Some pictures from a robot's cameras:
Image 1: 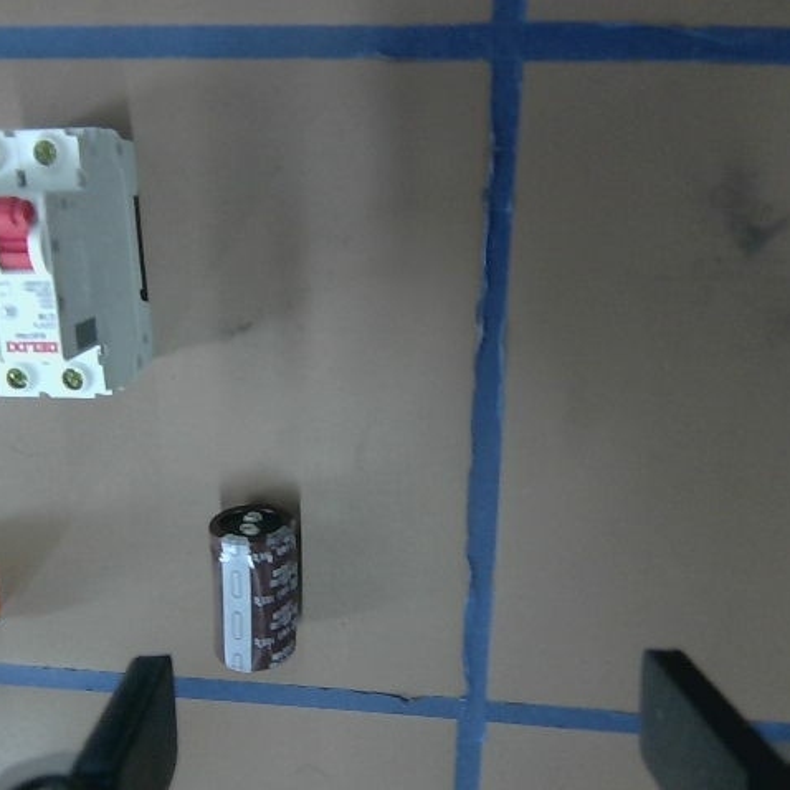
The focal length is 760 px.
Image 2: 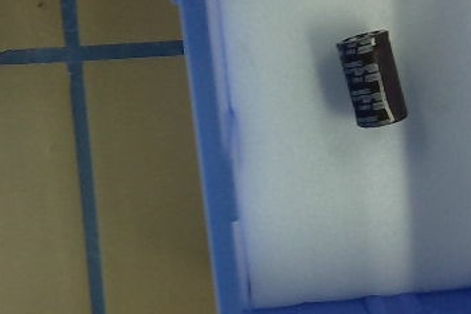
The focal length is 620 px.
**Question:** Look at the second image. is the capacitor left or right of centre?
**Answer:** Right.

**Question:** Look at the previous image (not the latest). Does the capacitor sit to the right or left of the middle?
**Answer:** Left.

